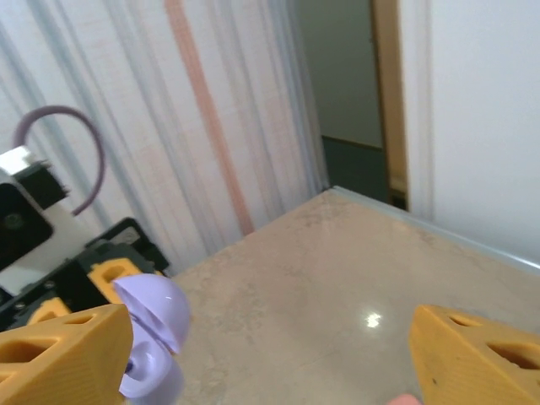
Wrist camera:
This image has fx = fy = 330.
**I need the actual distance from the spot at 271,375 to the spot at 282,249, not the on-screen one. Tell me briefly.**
The Euclidean distance from the spot at 271,375 to the spot at 282,249 measures 295 mm.

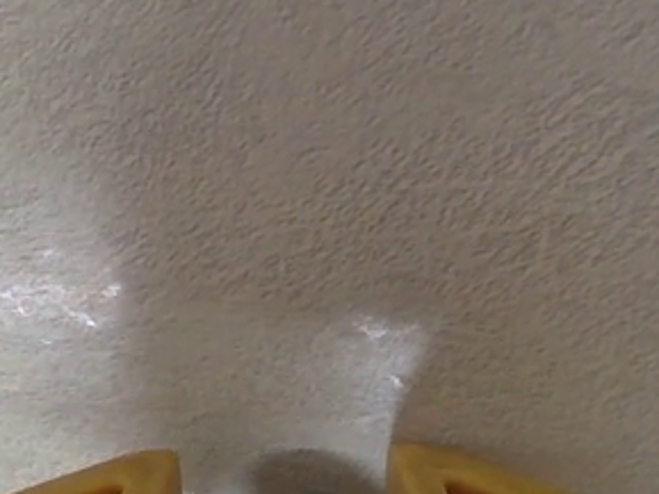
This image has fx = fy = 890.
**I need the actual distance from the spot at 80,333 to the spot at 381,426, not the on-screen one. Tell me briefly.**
The Euclidean distance from the spot at 80,333 to the spot at 381,426 measures 31 mm.

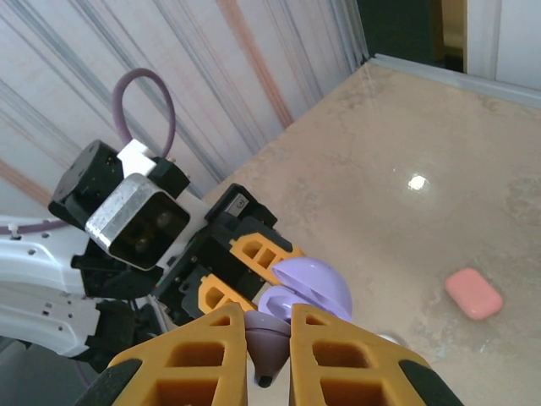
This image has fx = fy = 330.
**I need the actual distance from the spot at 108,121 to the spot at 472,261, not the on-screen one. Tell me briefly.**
The Euclidean distance from the spot at 108,121 to the spot at 472,261 measures 668 mm.

